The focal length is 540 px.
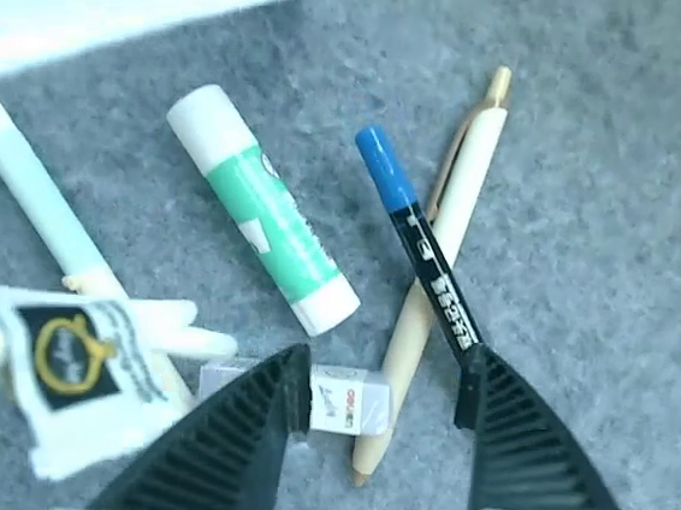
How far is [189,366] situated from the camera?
18.4 centimetres

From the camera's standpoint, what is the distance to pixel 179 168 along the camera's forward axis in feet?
0.60

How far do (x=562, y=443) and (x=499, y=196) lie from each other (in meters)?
0.11

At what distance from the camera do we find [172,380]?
0.18 meters

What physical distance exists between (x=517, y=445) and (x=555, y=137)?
0.12 metres

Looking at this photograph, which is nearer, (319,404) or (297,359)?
(297,359)

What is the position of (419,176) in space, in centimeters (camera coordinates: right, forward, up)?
(2.7, 18.5, 2.7)

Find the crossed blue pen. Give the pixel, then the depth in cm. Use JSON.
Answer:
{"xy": [420, 249], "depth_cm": 16.6}

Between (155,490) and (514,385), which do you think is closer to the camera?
(155,490)

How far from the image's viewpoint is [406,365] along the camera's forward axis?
0.18 metres

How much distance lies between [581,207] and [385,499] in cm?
12.2

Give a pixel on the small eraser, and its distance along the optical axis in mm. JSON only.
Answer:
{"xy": [342, 402], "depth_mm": 164}

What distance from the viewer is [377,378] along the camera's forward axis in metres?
0.17

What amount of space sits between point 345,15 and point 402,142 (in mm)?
46

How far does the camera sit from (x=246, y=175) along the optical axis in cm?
16.5

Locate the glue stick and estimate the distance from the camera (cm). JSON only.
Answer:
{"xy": [266, 214], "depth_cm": 16.5}

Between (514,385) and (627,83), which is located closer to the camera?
(514,385)

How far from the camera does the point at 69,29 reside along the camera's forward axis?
0.588ft

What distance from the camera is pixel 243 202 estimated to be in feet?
0.54

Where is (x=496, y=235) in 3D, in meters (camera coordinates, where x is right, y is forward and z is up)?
(0.054, 0.186, 0.007)

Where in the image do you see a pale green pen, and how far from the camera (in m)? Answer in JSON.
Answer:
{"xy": [30, 184], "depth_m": 0.172}
